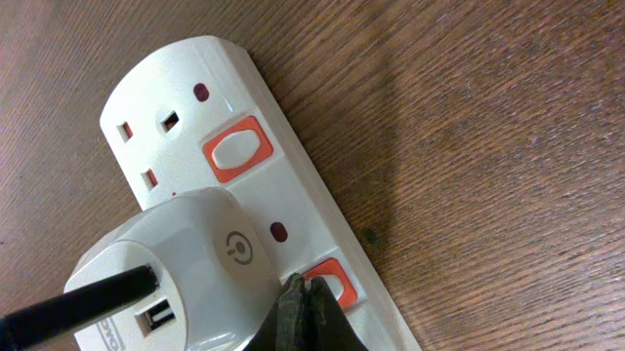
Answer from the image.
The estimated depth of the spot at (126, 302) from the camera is 0.071 m.
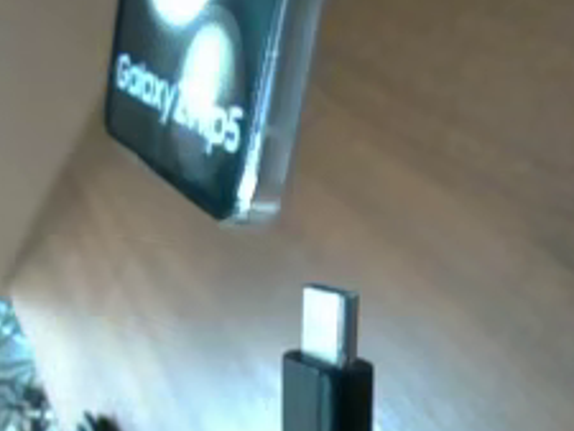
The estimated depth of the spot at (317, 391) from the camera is 0.087 m.
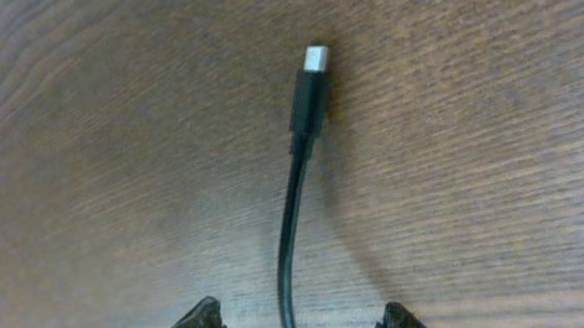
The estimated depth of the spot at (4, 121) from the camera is 0.212 m.
